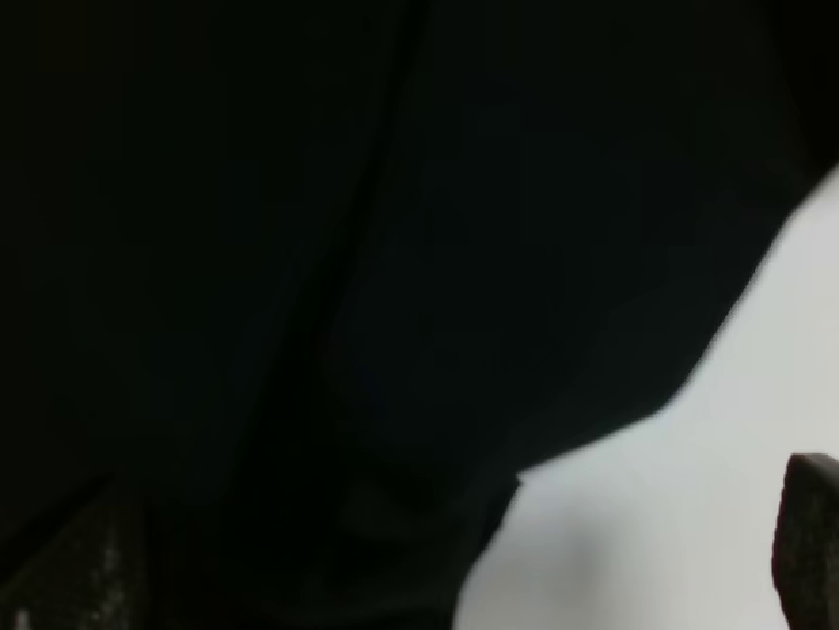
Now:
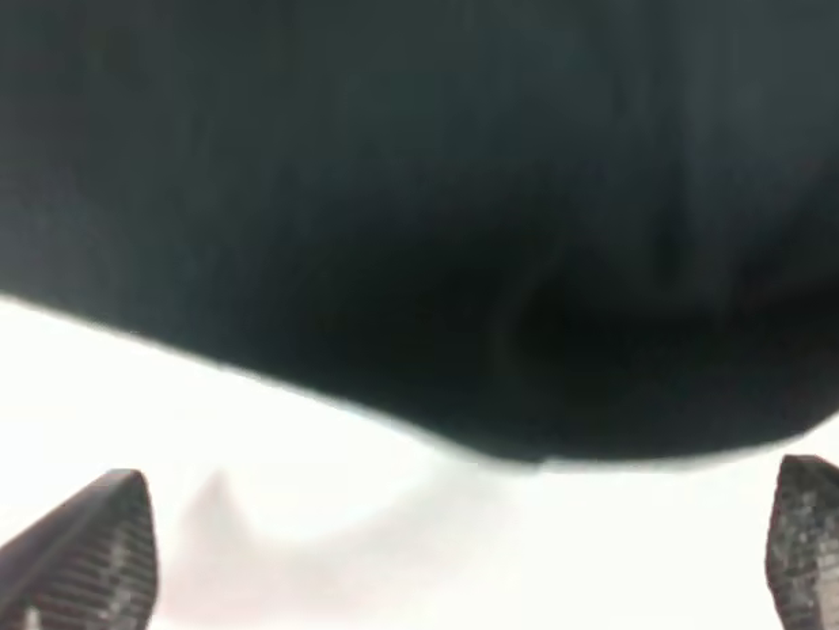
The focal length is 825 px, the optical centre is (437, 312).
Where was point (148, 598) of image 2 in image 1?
on the gripper
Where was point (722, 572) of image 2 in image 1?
out of view
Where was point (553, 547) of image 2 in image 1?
out of view
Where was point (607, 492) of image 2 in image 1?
out of view
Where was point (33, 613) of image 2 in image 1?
on the gripper
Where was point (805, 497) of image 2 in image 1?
on the gripper
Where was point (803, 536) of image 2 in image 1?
on the gripper
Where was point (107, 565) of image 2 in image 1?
on the gripper
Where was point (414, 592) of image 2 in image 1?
out of view
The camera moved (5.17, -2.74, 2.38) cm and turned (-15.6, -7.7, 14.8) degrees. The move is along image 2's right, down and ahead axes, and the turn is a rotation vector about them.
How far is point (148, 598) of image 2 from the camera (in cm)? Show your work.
Match in image 1: it moves with the camera, so can't triangulate
Depth by eye ≈ 11.9 cm
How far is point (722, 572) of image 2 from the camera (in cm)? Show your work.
Match in image 1: out of view, so can't triangulate
Depth by eye ≈ 23.8 cm
